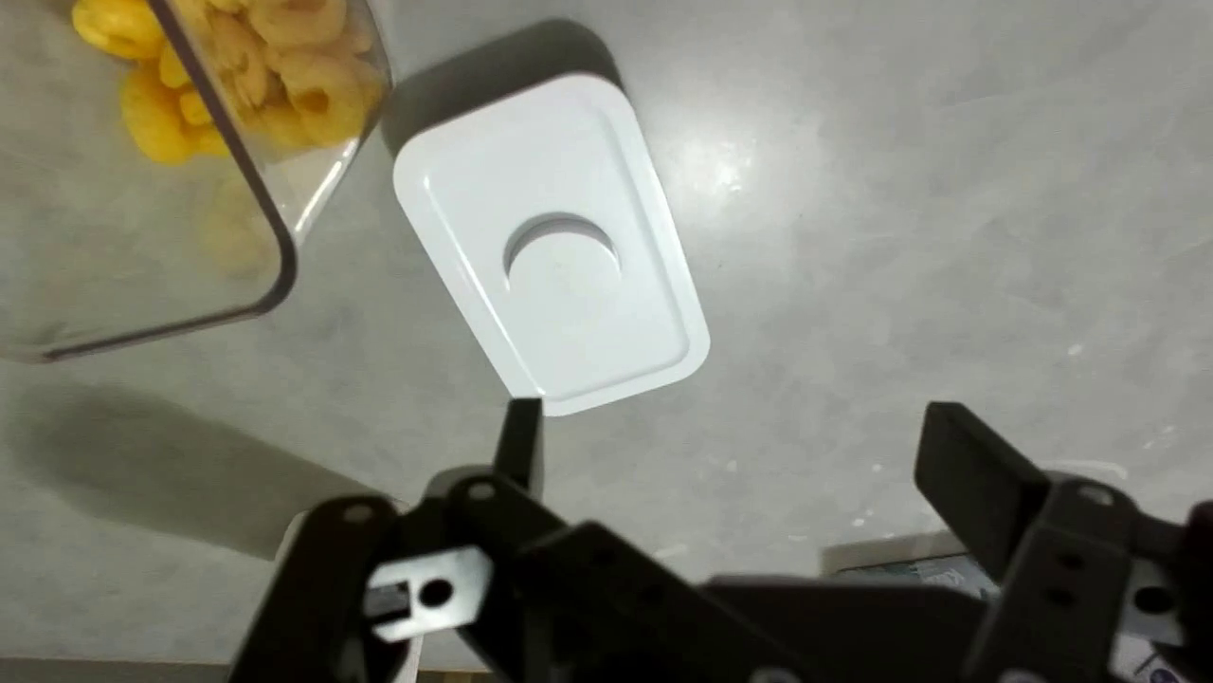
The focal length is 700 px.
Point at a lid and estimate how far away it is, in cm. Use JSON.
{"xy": [483, 156], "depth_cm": 28.4}
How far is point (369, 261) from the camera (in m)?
0.347
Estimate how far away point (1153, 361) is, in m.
0.406
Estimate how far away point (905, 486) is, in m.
0.457
